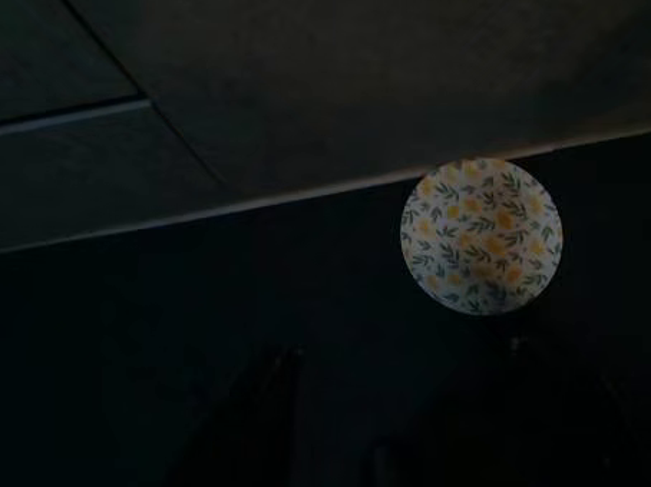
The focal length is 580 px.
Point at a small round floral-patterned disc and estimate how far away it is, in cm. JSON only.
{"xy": [483, 238], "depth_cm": 68.5}
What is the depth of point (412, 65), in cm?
39.1
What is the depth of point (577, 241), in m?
0.686
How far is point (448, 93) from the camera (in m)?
0.448
